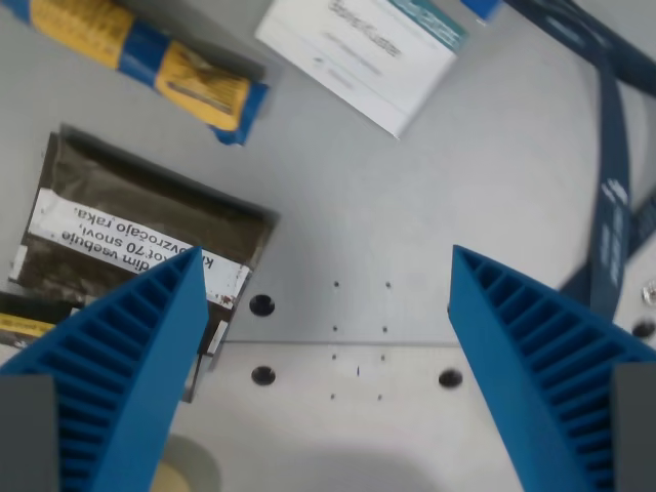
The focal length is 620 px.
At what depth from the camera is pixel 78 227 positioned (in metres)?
0.404

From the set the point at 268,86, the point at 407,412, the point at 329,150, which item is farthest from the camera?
the point at 407,412

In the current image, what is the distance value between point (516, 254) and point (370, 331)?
0.377ft

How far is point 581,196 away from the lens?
15.94 inches

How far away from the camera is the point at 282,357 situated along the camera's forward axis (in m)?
0.456

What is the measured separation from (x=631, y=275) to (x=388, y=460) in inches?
9.09

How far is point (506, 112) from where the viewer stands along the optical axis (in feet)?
1.251

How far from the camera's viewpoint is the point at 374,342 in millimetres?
452

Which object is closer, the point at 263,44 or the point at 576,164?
the point at 263,44

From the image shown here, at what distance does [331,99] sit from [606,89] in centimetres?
16.3

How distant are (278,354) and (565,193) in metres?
0.227

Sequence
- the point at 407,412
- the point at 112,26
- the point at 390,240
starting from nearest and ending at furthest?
1. the point at 112,26
2. the point at 390,240
3. the point at 407,412

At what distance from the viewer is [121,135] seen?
1.262 feet

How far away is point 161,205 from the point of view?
1.298ft

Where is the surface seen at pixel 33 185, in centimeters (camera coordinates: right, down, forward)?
(-18.9, -4.3, 39.8)

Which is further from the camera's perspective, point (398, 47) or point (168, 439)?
point (168, 439)

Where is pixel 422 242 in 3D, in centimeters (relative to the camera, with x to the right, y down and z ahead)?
(6.2, -0.7, 41.8)

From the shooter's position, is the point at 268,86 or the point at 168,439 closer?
the point at 268,86

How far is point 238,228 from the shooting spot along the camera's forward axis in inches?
15.94

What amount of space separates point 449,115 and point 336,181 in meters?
0.081

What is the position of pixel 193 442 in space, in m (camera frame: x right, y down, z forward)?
(-0.108, 0.149, 0.489)

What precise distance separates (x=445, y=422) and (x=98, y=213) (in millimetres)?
297

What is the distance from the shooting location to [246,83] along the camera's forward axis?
1.157 ft
